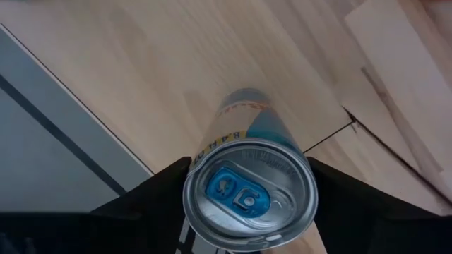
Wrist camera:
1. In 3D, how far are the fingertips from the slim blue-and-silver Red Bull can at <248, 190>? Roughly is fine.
21mm
